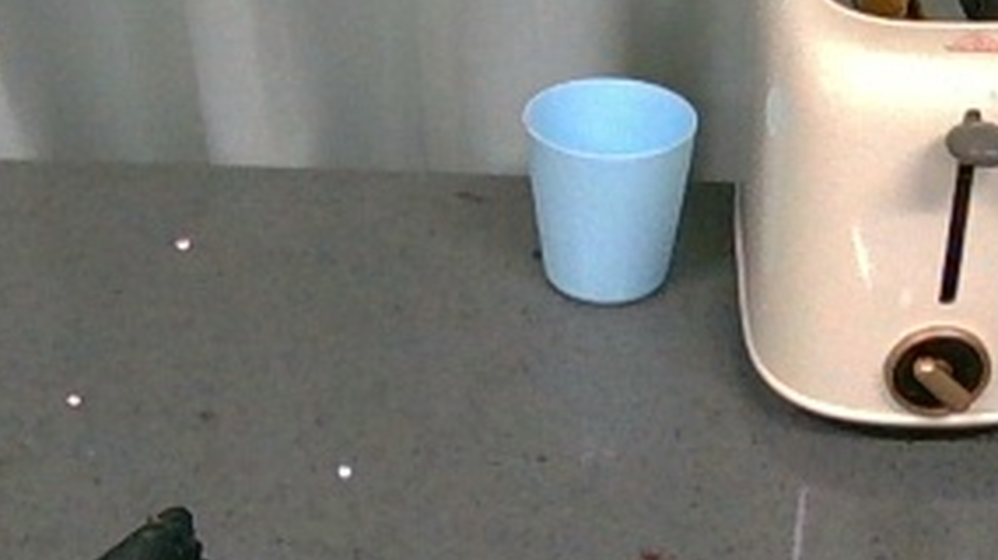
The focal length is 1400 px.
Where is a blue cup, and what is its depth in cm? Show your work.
Position in the image: (611, 141)
Opposite edges: (609, 78), (609, 302)
Apparent size = 302 - 78 = 224 px
True size ≈ 10.4 cm
Depth = focal length · true size / apparent size = 1400 · 10.4 / 224 = 65.0 cm
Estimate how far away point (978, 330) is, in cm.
52.5
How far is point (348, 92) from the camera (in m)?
0.748
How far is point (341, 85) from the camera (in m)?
0.744
